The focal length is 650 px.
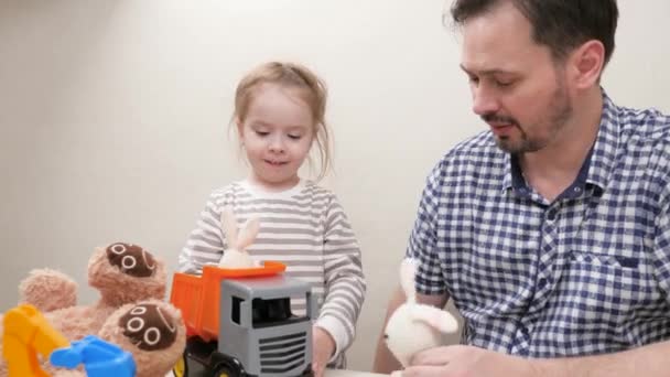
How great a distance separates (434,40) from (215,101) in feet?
1.54

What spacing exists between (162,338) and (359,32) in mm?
828

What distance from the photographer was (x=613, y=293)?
854 mm

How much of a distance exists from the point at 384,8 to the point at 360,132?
0.24 m

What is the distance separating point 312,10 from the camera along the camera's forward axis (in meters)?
1.27

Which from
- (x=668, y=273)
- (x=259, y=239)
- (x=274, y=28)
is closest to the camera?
(x=668, y=273)

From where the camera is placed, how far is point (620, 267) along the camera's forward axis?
86 cm

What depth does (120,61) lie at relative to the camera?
141 centimetres

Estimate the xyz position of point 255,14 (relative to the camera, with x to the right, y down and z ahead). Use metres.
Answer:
(-0.16, -0.35, 1.31)

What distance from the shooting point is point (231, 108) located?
4.42ft

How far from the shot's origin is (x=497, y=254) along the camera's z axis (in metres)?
0.94

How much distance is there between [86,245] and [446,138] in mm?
853

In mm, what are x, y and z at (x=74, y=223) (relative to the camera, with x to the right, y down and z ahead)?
(-597, 80, 1496)

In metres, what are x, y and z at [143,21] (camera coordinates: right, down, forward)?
(-0.41, -0.35, 1.39)

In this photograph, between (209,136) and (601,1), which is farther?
(209,136)

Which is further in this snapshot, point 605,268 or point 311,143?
point 311,143

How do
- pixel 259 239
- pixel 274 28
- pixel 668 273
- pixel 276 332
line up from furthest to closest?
1. pixel 274 28
2. pixel 259 239
3. pixel 668 273
4. pixel 276 332

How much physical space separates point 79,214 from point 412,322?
1.01 meters

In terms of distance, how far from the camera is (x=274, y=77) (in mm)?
1083

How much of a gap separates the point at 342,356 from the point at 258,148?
368 mm

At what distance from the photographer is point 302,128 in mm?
1074

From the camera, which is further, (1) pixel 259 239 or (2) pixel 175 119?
(2) pixel 175 119

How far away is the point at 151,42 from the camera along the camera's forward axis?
1387mm
